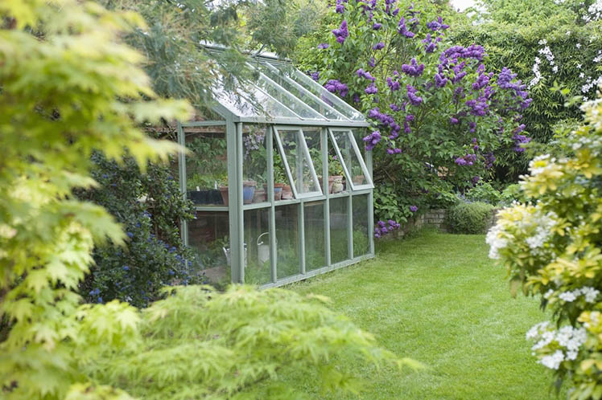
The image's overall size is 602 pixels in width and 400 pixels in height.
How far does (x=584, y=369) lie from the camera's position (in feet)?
8.47

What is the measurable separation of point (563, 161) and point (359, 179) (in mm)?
6251

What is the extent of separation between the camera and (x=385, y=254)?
999 centimetres

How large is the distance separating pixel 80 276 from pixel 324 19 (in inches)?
439

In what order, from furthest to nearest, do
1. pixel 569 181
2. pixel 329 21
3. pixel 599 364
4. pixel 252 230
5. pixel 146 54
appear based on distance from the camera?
1. pixel 329 21
2. pixel 252 230
3. pixel 146 54
4. pixel 569 181
5. pixel 599 364

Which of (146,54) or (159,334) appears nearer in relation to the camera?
(159,334)

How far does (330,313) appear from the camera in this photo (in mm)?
3027

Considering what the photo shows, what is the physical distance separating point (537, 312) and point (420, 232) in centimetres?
548

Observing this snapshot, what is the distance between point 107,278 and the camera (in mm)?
5012

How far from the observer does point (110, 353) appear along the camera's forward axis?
2.82 metres

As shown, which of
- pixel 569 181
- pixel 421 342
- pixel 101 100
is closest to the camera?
pixel 101 100

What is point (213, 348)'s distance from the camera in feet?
8.92

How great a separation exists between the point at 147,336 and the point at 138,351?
580 millimetres

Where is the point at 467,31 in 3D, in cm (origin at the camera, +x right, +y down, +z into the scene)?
(397, -403, 1480)

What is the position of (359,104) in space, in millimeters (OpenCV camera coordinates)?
(987, -1613, 10477)

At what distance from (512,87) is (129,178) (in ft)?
23.5

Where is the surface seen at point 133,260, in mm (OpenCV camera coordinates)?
(-1460, 529, 5391)

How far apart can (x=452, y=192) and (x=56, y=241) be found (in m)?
11.6

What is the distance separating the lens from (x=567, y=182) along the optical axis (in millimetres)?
3148

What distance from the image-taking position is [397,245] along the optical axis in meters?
10.6

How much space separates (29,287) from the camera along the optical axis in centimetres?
240

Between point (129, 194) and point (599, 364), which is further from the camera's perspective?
point (129, 194)
